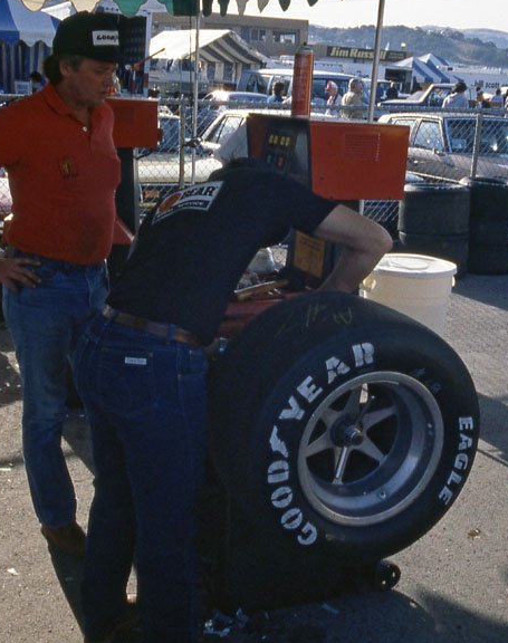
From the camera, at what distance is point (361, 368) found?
7.74 ft

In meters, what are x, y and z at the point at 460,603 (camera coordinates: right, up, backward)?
(0.86, -1.17, -3.15)

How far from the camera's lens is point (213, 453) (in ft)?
8.19

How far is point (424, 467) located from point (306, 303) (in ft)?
2.37

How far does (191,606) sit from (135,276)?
1127mm

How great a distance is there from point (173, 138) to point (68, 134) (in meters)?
8.31

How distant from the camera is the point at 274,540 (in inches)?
94.5

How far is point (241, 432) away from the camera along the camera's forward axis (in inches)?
91.4

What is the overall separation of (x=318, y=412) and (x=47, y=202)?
1.34 metres

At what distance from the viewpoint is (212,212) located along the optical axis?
2.29 m

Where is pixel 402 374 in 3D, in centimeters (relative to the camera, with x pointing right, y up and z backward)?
(48, -17, -245)

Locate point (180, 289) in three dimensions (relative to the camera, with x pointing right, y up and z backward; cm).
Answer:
(-22, 10, -230)

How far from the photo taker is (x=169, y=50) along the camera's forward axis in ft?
92.0

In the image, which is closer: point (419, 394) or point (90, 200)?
point (419, 394)

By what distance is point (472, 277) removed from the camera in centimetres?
893

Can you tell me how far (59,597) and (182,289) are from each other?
158 centimetres

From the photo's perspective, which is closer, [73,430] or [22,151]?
[22,151]

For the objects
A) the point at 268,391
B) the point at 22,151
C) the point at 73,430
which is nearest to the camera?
the point at 268,391

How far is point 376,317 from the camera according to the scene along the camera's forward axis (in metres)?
2.43

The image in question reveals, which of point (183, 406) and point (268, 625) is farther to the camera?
point (268, 625)

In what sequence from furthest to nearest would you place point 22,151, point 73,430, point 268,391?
point 73,430
point 22,151
point 268,391

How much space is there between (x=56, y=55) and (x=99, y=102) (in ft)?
0.74

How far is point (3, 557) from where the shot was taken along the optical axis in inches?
133
